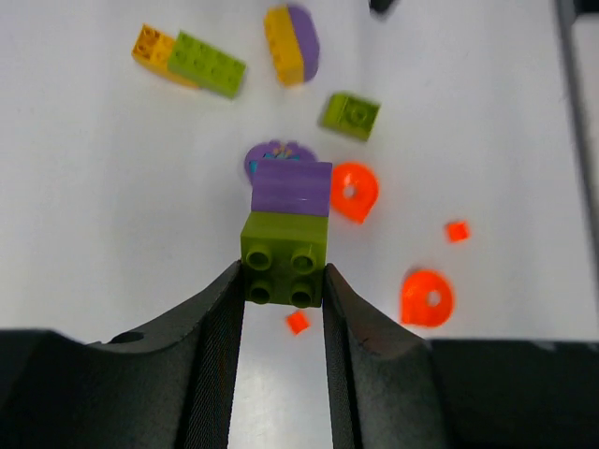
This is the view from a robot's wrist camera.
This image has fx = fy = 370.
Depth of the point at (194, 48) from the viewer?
From where the picture was taken, the point at (194, 48) is about 32.2 cm away.
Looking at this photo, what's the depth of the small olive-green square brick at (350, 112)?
The photo places the small olive-green square brick at (350, 112) at a depth of 33.1 cm.
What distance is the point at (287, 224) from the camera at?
From where the picture was taken, the point at (287, 224) is about 13.8 cm away.
